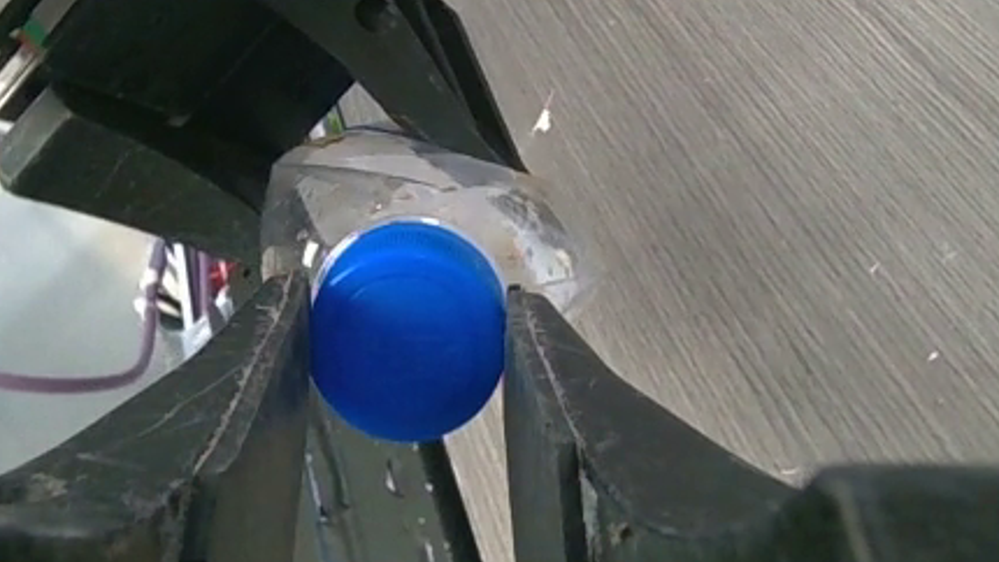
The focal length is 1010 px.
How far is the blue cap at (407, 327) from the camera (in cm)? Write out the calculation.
Actual size ≈ 3.2 cm
Opposite edges: (407, 221), (407, 440)
Size in the image = 440 - 221 = 219 px
Depth = focal length * actual size / size in the image = 1010 * 3.2 / 219 = 14.8 cm
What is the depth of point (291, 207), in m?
0.211
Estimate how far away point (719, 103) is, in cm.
39.0
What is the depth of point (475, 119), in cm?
24.0
